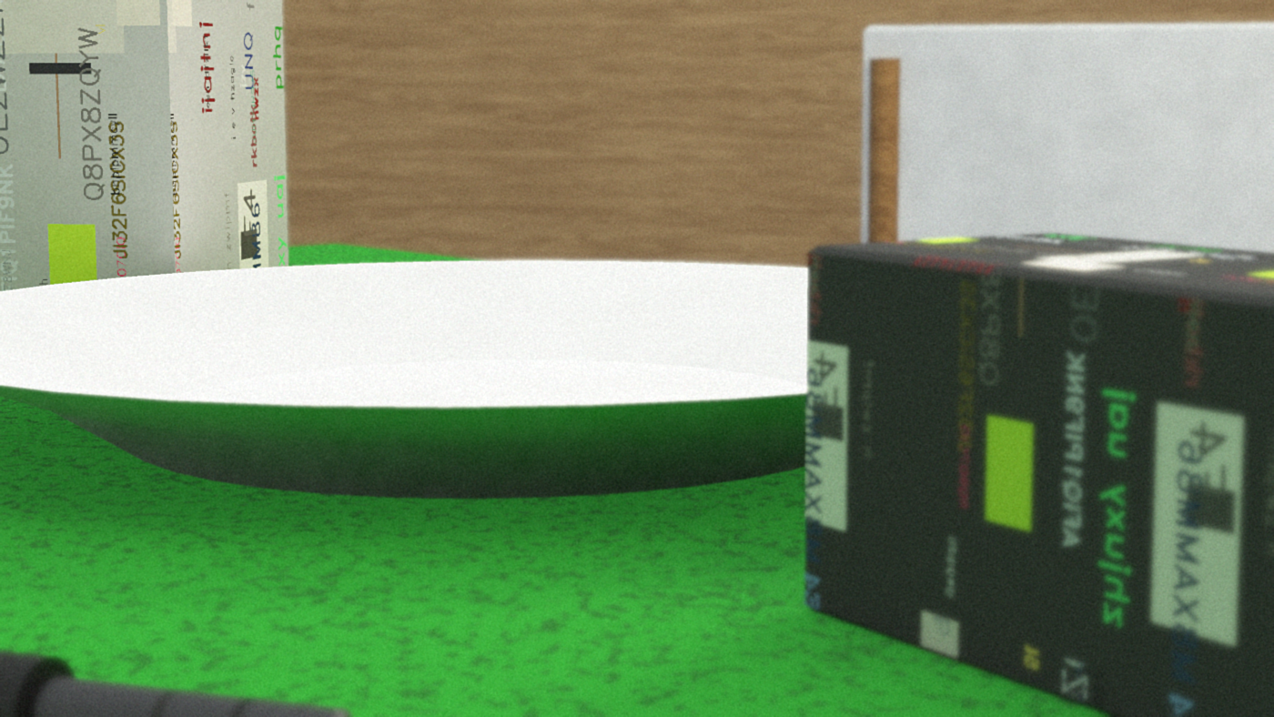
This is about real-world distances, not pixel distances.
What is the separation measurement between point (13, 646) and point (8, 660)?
43 mm

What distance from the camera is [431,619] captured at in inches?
9.57

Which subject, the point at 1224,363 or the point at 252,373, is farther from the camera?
the point at 252,373

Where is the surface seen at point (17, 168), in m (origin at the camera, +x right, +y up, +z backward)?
(-0.130, 0.040, -0.454)

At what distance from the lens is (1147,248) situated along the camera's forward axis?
0.23 meters

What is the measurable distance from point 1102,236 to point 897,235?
18.5 cm

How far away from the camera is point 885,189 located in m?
1.99

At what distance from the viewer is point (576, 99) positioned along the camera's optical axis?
395.9cm

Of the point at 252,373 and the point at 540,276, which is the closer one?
the point at 252,373

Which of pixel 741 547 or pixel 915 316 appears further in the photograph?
pixel 741 547

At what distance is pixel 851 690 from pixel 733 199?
12.199 feet

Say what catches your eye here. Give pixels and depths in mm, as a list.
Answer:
- plate [429,359]: 429 mm

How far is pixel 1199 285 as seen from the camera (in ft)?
0.64

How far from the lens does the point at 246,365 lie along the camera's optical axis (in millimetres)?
411

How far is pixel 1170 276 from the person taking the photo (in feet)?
0.67

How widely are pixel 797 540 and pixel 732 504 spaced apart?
2.5 cm

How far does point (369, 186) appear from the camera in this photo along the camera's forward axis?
4072 millimetres

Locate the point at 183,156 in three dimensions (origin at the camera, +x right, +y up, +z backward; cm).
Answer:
(-9.5, 4.2, -45.1)
